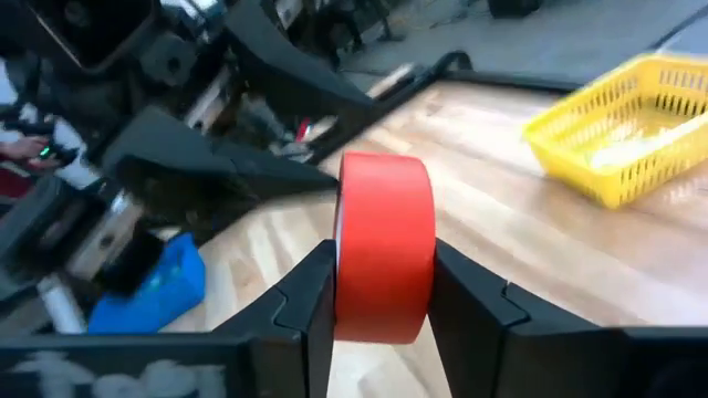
Is the distance from the camera to pixel (375, 181) greater than the distance to pixel (336, 125)? (yes/no)
No
Let me know the depth of pixel (173, 300). Report lengths in mm.
About 480 millimeters
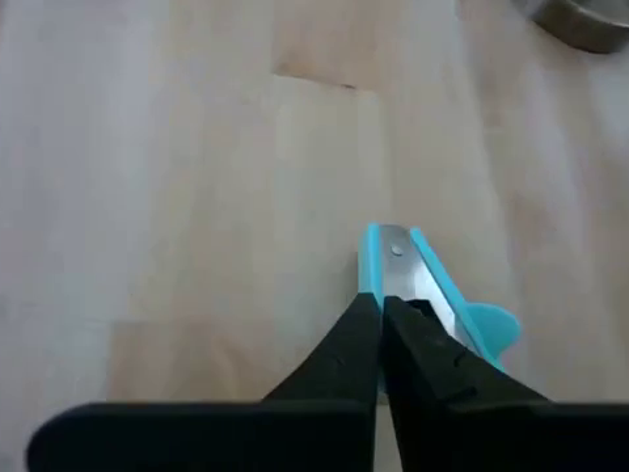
Is the distance from the camera to pixel (343, 240) greater than the distance to pixel (130, 300)? (yes/no)
Yes
Let me know the depth of pixel (184, 42). Report lengths in mm.
About 198 millimeters
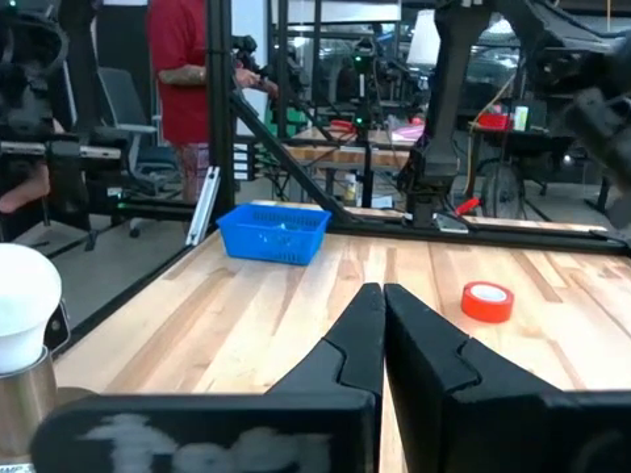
Is the distance from the camera to pixel (621, 61) greater than the distance to pixel (519, 418)? (yes/no)
Yes
Let me know the depth of pixel (142, 342). Report lengths in mm.
About 440 millimeters
